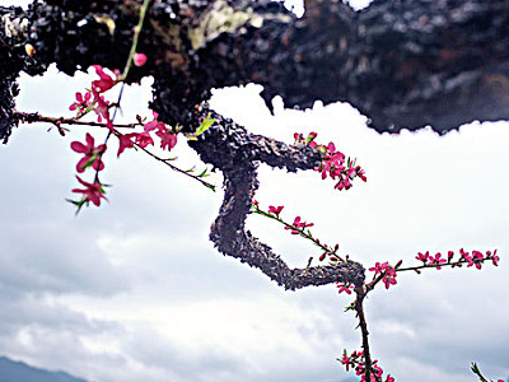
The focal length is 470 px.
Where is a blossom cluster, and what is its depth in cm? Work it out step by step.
Position in the image: (107, 121)
Endpoints: (92, 203), (138, 54)
Apparent size = √((138 − 92)² + (203 − 54)²) = 156 px
True size ≈ 15.2 cm
Depth = focal length × true size / apparent size = 470 × 15.2 / 156 = 45.8 cm
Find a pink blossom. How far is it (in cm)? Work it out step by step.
Position in the image: (88, 154)
Endpoints: (87, 133), (96, 169)
Apparent size = √((96 − 87)² + (169 − 133)²) = 37 px
True size ≈ 3.4 cm
Depth = focal length × true size / apparent size = 470 × 3.4 / 37 = 43.2 cm
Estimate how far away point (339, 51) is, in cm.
43.3
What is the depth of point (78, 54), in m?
0.50
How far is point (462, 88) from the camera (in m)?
0.39
